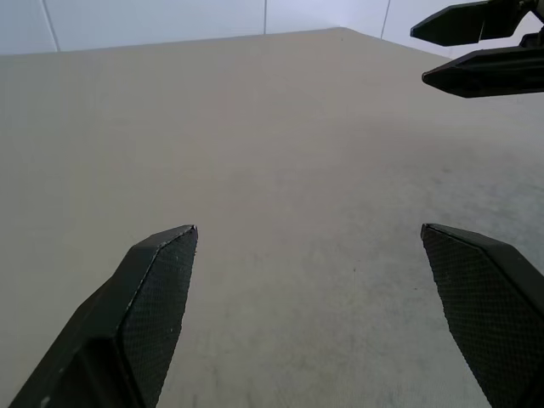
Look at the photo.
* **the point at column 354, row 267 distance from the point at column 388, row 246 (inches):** 1.1
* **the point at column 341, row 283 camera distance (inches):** 7.2
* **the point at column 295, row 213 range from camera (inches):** 8.9
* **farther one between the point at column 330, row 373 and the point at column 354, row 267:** point at column 354, row 267
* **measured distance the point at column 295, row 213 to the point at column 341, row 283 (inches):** 2.4
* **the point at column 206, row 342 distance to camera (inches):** 6.0
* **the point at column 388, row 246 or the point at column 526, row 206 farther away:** point at column 526, row 206
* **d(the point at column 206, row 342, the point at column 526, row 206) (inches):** 9.4
